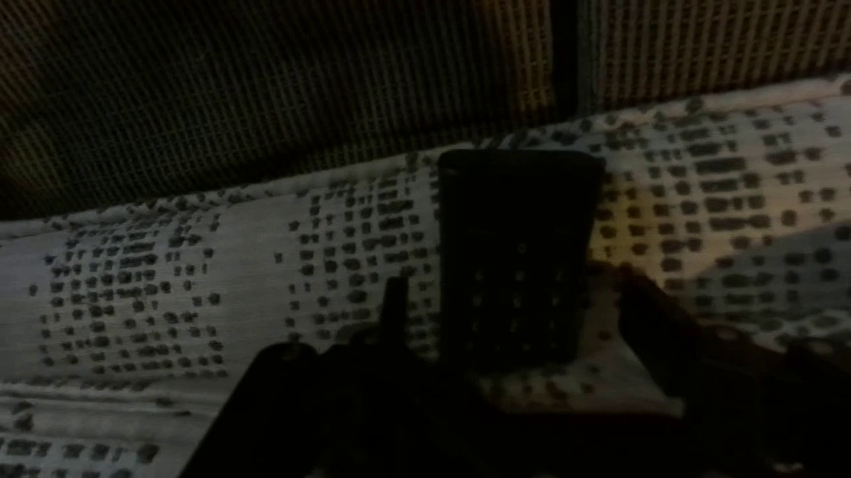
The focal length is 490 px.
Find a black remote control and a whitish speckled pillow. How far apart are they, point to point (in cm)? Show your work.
Black remote control: at (518, 219), depth ~ 15.3 cm
Whitish speckled pillow: at (252, 265), depth ~ 19.3 cm
Offset in the image plane ~ 9.9 cm
Depth offset = 19.3 - 15.3 = 4.0 cm
Straight-line distance = sqrt(offset in the image plane**2 + depth offset**2) = sqrt(9.9**2 + 4.0**2) = 10.7 cm
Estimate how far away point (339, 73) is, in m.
0.223
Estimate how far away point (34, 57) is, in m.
0.229
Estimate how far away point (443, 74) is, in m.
0.217
